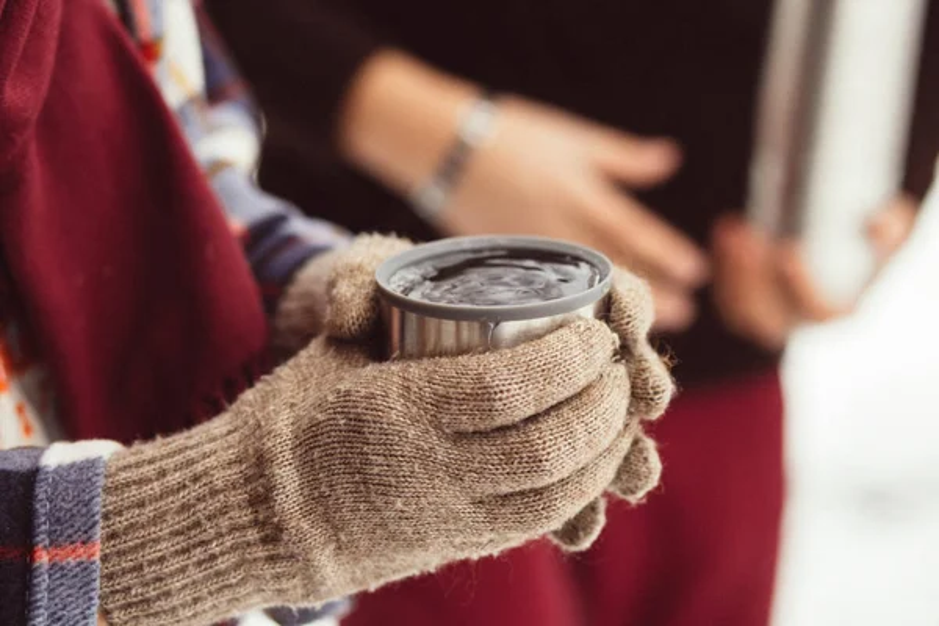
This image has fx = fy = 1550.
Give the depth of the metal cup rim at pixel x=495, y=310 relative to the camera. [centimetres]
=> Around 48.4 cm.
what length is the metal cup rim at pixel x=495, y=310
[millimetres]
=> It's about 76 mm long.
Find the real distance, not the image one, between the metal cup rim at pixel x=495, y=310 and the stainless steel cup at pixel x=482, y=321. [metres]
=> Roughly 0.005 m.
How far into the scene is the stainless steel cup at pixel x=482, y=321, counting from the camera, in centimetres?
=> Depth: 48.6 cm.
